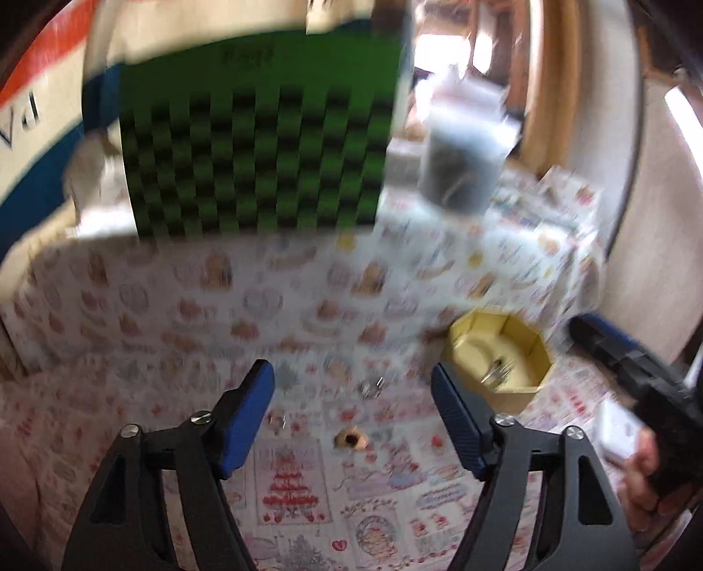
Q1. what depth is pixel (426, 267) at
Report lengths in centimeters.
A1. ~23.8 cm

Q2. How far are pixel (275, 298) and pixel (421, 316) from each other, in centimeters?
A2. ~14.8 cm

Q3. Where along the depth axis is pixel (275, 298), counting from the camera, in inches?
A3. ~9.0 in

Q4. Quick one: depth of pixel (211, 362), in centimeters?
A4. ~23.4 cm

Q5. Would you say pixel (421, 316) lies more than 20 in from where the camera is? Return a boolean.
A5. false

